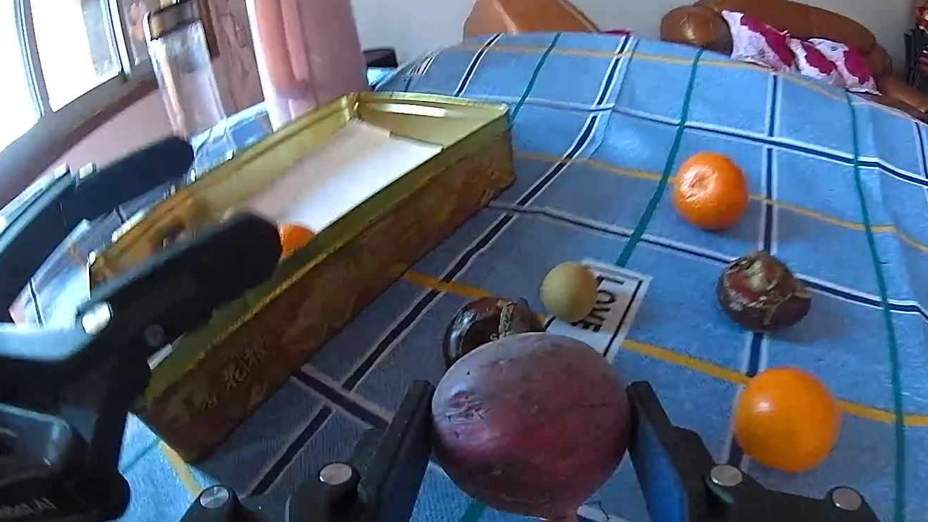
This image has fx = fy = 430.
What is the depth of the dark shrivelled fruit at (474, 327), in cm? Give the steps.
True size ≈ 3.6 cm
Edge pixels: (442, 340), (530, 307)
Size in the image = √((530 − 442)² + (340 − 307)²) = 94 px
Distance from the camera = focal length × true size ÷ size in the image = 430 × 3.6 ÷ 94 = 16.5 cm
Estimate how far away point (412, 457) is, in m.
0.088
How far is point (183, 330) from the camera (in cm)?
6.5
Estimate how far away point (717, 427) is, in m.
0.145
